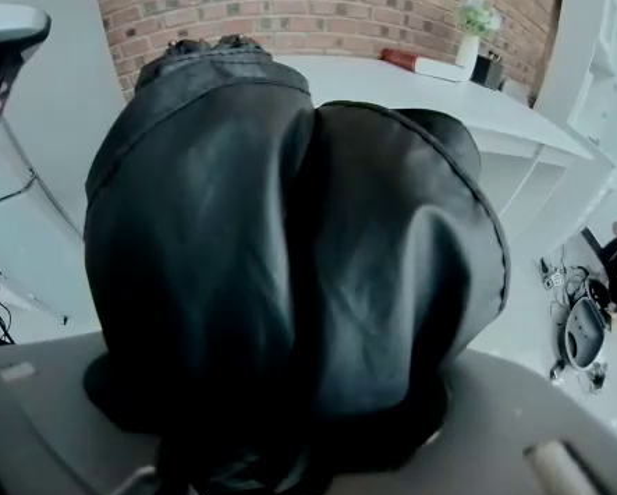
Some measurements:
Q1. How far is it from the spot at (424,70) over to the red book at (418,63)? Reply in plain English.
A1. The estimated distance from the red book at (418,63) to the spot at (424,70) is 2.7 centimeters.

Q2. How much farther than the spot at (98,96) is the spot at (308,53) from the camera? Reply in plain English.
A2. The distance from the camera to the spot at (308,53) minus the distance to the spot at (98,96) comes out to 24.1 centimeters.

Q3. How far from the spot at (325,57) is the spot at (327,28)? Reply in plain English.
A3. Straight-line distance, the spot at (327,28) to the spot at (325,57): 13.1 centimeters.

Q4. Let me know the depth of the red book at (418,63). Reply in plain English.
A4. The distance from the camera to the red book at (418,63) comes out to 43.5 centimeters.

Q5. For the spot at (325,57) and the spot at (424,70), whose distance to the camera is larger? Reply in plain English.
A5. Between the spot at (325,57) and the spot at (424,70), the greater distance from the camera belongs to the spot at (325,57).

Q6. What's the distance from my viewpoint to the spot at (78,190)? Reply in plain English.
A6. The picture puts the spot at (78,190) at a depth of 30.8 centimeters.

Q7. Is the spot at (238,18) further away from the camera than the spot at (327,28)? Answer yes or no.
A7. No.

